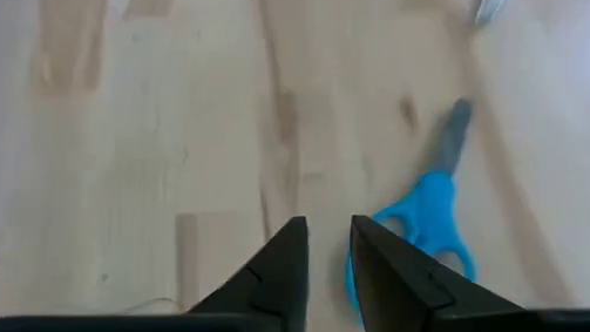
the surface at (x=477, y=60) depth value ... 9.4in
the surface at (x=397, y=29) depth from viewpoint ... 9.7in
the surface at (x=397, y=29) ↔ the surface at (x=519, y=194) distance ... 5.0in
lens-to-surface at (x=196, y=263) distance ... 7.8in
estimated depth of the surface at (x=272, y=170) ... 8.5in
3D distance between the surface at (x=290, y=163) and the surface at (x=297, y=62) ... 2.6in
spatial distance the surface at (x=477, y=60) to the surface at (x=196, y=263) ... 8.2in
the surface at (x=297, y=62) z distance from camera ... 9.4in
